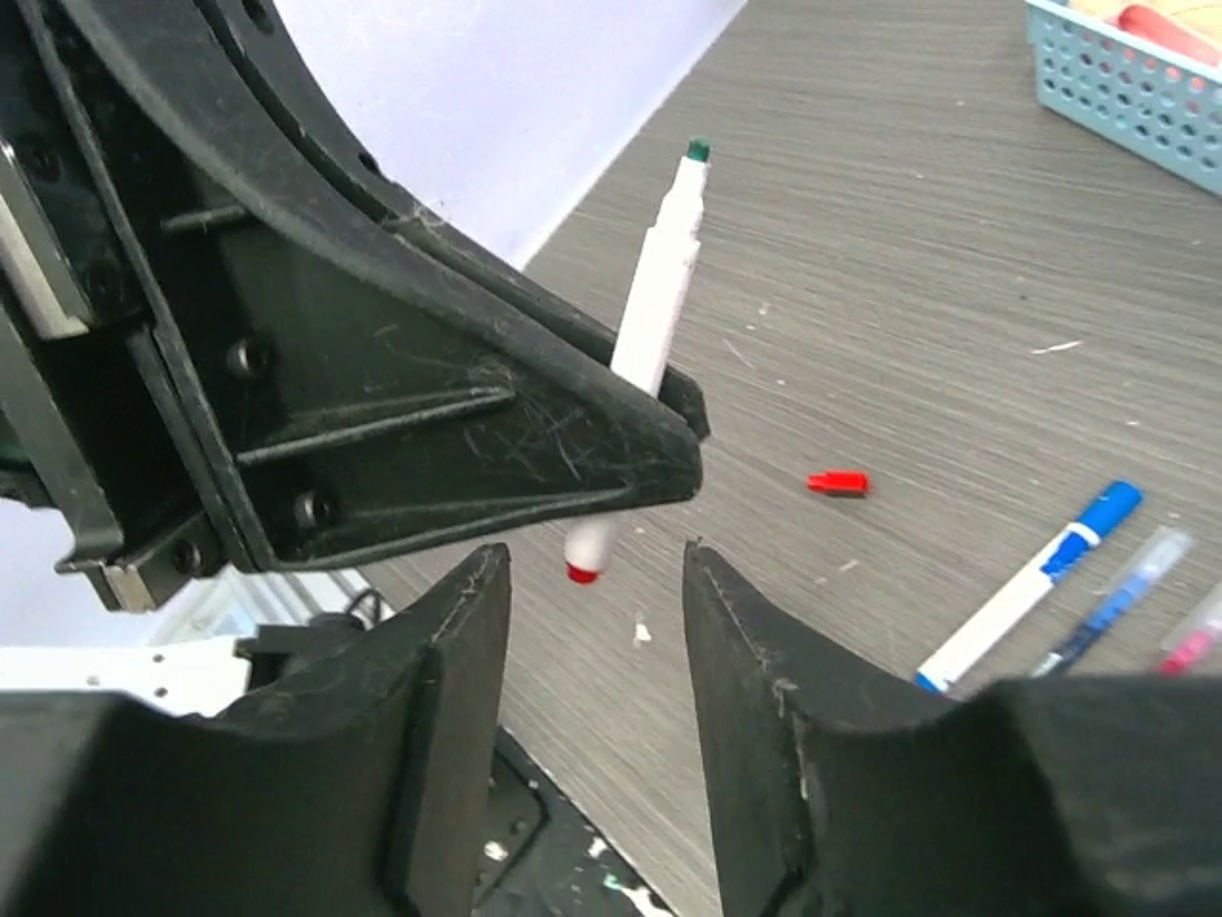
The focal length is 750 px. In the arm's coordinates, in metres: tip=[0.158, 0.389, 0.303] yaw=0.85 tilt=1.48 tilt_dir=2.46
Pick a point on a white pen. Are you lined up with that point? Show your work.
White pen: at (673, 247)
Where the gripper would land if lowered straight down: (589, 557)
Gap right in the image ≈ 0.036 m
Gap up in the image ≈ 0.027 m
Image right, in the arm's axes = (cos(yaw), sin(yaw)) = (cos(0.85), sin(0.85)) = (0.660, 0.751)
Image up, in the arm's axes = (-sin(yaw), cos(yaw)) = (-0.751, 0.660)
Move = gap right · image right + gap up · image up = 0.036 · (0.660, 0.751) + 0.027 · (-0.751, 0.660) = (0.003, 0.045) m
New position = tip + move = (0.158, 0.389) + (0.003, 0.045) = (0.161, 0.434) m
Distance to move = √(0.003² + 0.045²) = 0.045 m
Lined up (within 0.02 m)? 0.045 ≥ 0.02, so no
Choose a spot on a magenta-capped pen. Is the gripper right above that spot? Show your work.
Magenta-capped pen: at (1194, 639)
Where the gripper would land if lowered straight down: (589, 557)
Gap right in the image ≈ 0.159 m
Gap up in the image ≈ 0.052 m, ignoring height (the point only appears below the landing spot because of the viewpoint)
Image right, in the arm's axes = (cos(yaw), sin(yaw)) = (cos(0.85), sin(0.85)) = (0.660, 0.751)
Image up, in the arm's axes = (-sin(yaw), cos(yaw)) = (-0.751, 0.660)
Move = gap right · image right + gap up · image up = 0.159 · (0.660, 0.751) + 0.052 · (-0.751, 0.660) = (0.066, 0.154) m
New position = tip + move = (0.158, 0.389) + (0.066, 0.154) = (0.224, 0.543) m
Distance to move = √(0.066² + 0.154²) = 0.168 m
Lined up (within 0.02 m)? 0.168 ≥ 0.02, so no
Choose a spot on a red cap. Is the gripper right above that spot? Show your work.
Red cap: at (829, 482)
Where the gripper would land if lowered straight down: (589, 557)
Gap right in the image ≈ 0.022 m
Gap up in the image ≈ 0.169 m
Image right, in the arm's axes = (cos(yaw), sin(yaw)) = (cos(0.85), sin(0.85)) = (0.660, 0.751)
Image up, in the arm's axes = (-sin(yaw), cos(yaw)) = (-0.751, 0.660)
Move = gap right · image right + gap up · image up = 0.022 · (0.660, 0.751) + 0.169 · (-0.751, 0.660) = (-0.112, 0.128) m
New position = tip + move = (0.158, 0.389) + (-0.112, 0.128) = (0.046, 0.517) m
Distance to move = √((-0.112)² + 0.128²) = 0.170 m
Lined up (within 0.02 m)? 0.170 ≥ 0.02, so no
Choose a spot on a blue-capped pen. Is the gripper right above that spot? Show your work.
Blue-capped pen: at (1169, 545)
Where the gripper would land if lowered straight down: (589, 557)
Gap right in the image ≈ 0.166 m
Gap up in the image ≈ 0.097 m
Image right, in the arm's axes = (cos(yaw), sin(yaw)) = (cos(0.85), sin(0.85)) = (0.660, 0.751)
Image up, in the arm's axes = (-sin(yaw), cos(yaw)) = (-0.751, 0.660)
Move = gap right · image right + gap up · image up = 0.166 · (0.660, 0.751) + 0.097 · (-0.751, 0.660) = (0.037, 0.189) m
New position = tip + move = (0.158, 0.389) + (0.037, 0.189) = (0.195, 0.578) m
Distance to move = √(0.037² + 0.189²) = 0.193 m
Lined up (within 0.02 m)? 0.193 ≥ 0.02, so no
